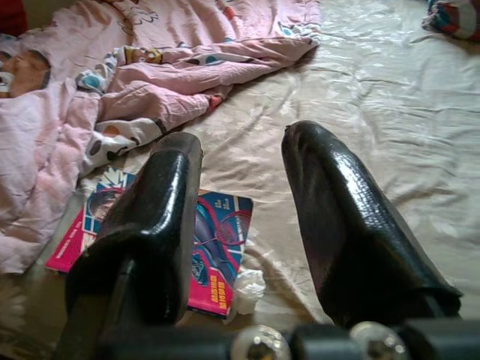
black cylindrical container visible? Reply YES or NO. NO
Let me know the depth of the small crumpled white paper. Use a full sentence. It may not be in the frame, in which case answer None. Looking through the camera, the small crumpled white paper is about 12.2 in away.
